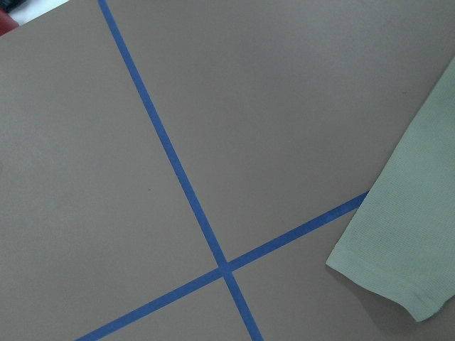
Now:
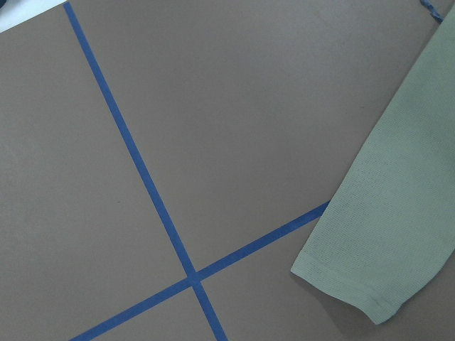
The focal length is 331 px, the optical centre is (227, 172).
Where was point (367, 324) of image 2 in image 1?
[407, 321]
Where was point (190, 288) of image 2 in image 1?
[222, 278]
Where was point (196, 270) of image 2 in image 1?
[227, 260]
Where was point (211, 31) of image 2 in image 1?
[243, 15]
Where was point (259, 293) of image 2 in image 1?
[292, 286]
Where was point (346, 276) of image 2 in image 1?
[386, 271]
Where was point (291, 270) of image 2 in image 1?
[327, 263]
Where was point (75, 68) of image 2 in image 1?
[105, 55]
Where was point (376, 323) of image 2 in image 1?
[417, 320]
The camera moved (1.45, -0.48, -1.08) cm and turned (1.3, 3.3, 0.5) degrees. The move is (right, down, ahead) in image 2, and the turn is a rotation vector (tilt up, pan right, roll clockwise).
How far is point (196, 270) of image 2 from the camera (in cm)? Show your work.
Same point in image 1: (227, 260)
Lens distortion: small
With the camera's turn undone = (227, 260) rotated by (-1.3, -3.3, -0.5) degrees = (209, 268)
Disparity in x = 209 - 196 = 13 px
Pixels from centre = 209 - 227 = -18 px
Depth = (focal length × move right - pixels from centre × move ahead) / disparity = (331 × 1.45 - (-18) × (-1.08)) / 13 = (479.95 - 19.44) / 13 = 460.51 / 13 = 35.4 cm
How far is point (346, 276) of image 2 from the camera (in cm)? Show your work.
Same point in image 1: (386, 271)
Lens distortion: small
With the camera's turn undone = (386, 271) rotated by (-1.3, -3.3, -0.5) degrees = (365, 275)
Disparity in x = 365 - 346 = 19 px
Pixels from centre = 365 - 227 = 138 px
Depth = (focal length × move right - pixels from centre × move ahead) / disparity = (331 × 1.45 - 138 × (-1.08)) / 19 = (479.95 - (-149.04)) / 19 = 628.99 / 19 = 33.1 cm
